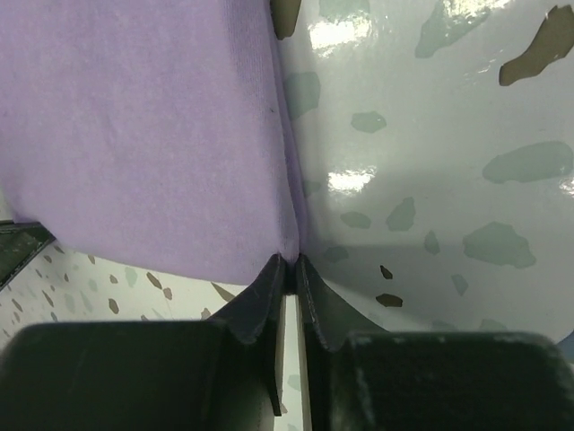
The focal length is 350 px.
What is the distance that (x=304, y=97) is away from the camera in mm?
123

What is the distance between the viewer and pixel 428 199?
114 millimetres

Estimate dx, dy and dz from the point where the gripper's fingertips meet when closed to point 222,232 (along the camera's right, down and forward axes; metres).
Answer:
(-0.031, -0.013, 0.013)

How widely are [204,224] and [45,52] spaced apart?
120mm

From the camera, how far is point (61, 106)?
186mm

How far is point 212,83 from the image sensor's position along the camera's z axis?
5.22 inches

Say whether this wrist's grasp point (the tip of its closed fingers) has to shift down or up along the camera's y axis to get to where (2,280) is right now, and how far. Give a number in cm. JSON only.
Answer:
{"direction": "down", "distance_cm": 2.4}

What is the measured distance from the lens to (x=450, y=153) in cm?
10.6

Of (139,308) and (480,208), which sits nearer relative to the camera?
(480,208)

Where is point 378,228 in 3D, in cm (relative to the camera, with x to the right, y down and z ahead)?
(3.1, 0.3, 12.8)

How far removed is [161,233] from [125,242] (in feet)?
0.12

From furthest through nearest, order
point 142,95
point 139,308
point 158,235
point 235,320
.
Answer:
point 139,308
point 158,235
point 142,95
point 235,320

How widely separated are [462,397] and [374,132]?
0.317 feet

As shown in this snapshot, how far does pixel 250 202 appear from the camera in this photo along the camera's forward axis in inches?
5.75

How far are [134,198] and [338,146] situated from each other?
4.70 inches

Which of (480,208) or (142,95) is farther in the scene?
(142,95)

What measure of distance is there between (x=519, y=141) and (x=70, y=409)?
0.11m

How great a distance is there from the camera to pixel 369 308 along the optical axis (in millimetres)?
88

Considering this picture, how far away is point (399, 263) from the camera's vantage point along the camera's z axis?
0.13 m

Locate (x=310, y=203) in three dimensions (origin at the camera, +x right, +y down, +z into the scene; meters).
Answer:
(0.007, -0.007, 0.139)

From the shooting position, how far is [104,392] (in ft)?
0.10

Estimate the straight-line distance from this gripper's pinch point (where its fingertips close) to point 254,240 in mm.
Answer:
19

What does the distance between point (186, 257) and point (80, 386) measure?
158 mm

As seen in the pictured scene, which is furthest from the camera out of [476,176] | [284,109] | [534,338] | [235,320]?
[284,109]

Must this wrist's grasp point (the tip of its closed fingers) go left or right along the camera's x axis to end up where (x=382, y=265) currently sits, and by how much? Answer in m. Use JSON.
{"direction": "right", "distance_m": 0.035}

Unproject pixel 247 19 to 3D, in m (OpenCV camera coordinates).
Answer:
(-0.015, -0.066, 0.115)
